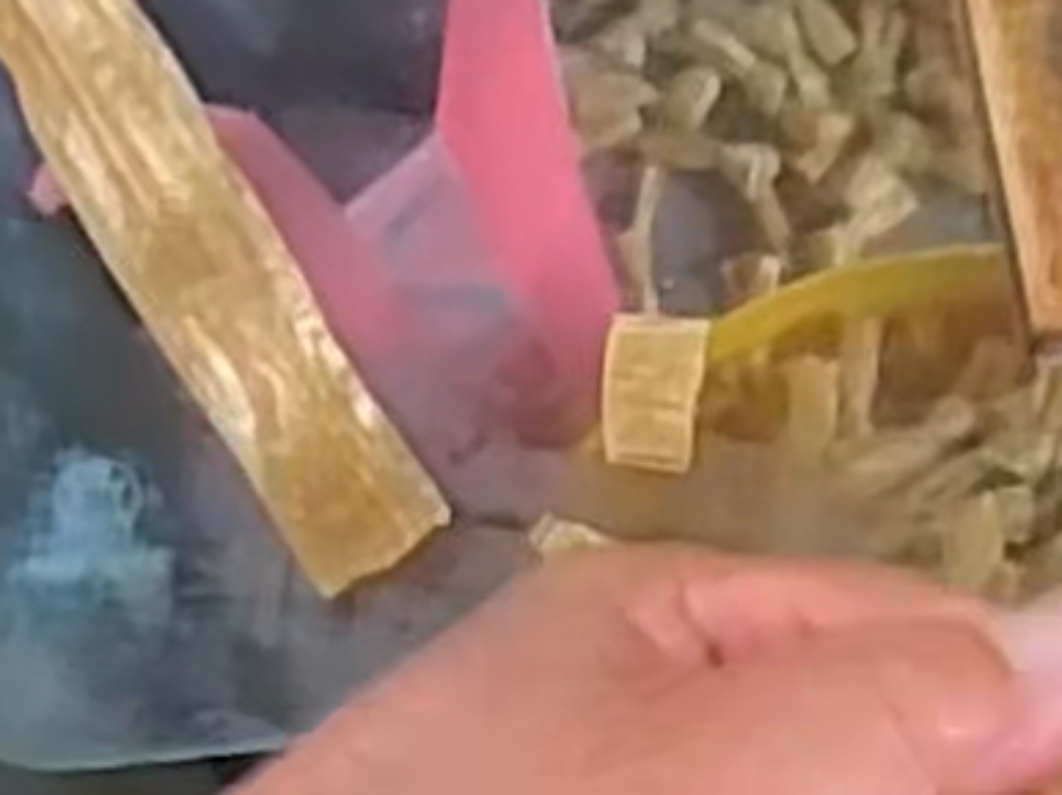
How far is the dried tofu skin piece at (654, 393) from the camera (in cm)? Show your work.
Endpoints: (661, 315), (642, 473)
Real size ~ 2.6 cm
Apparent size = sqrt((661 - 642)**2 + (473 - 315)**2) = 159 px
Focal length ~ 2180 px
Depth = focal length * real size / apparent size = 2180 * 2.6 / 159 = 35.6 cm
